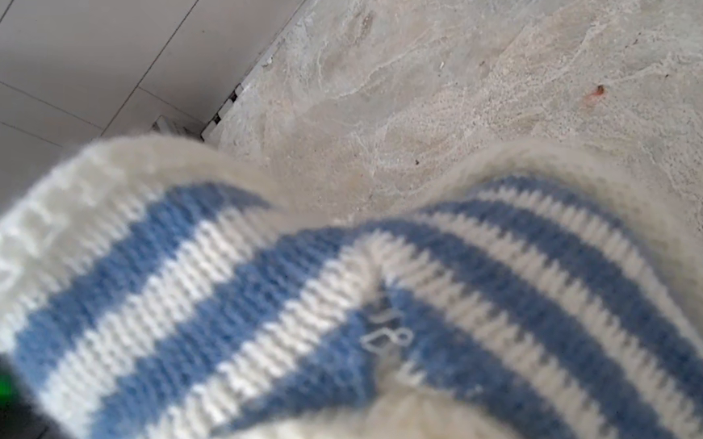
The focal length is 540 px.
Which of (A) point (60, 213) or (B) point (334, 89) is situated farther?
(B) point (334, 89)

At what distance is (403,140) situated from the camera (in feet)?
1.52

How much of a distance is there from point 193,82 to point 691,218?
0.53 meters

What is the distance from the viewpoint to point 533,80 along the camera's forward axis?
40.6 cm

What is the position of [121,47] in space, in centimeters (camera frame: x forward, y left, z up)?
(59.7, 21.8, 15.2)

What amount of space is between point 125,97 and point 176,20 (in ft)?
0.31

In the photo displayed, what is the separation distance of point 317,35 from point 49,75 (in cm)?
25.7

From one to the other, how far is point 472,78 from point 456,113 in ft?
0.09

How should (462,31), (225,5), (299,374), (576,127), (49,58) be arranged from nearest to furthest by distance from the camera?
(299,374) < (576,127) < (462,31) < (49,58) < (225,5)

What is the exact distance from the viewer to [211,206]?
7.4 cm

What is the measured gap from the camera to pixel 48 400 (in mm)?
68

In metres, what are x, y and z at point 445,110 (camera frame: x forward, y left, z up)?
(0.446, -0.079, 0.079)

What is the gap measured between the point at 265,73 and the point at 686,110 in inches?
15.46

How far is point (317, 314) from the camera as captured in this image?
2.48 inches

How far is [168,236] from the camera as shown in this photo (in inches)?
2.80

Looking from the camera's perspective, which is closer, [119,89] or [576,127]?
[576,127]

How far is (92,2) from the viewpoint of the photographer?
0.56 metres

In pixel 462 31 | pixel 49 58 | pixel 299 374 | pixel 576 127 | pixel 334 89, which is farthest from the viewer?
pixel 49 58

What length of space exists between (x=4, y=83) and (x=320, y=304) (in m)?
0.61

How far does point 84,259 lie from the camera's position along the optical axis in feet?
0.23

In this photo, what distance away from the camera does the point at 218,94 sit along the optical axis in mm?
671

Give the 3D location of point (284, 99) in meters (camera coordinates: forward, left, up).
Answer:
(0.556, 0.059, 0.102)
